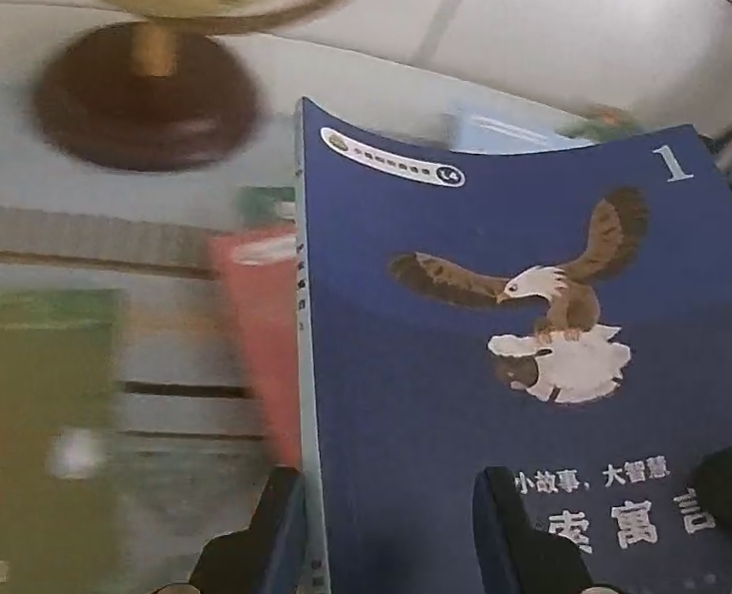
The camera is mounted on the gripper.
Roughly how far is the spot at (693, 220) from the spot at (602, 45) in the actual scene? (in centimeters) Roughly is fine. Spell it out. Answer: Thirty-four centimetres
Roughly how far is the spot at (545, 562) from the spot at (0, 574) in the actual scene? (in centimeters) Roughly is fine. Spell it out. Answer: Eighteen centimetres
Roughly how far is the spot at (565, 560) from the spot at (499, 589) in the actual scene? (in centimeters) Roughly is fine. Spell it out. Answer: One centimetre
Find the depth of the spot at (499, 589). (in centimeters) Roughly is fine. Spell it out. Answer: Eight centimetres
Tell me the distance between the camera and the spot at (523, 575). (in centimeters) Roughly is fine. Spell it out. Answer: Eight centimetres
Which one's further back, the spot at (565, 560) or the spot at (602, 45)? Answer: The spot at (602, 45)
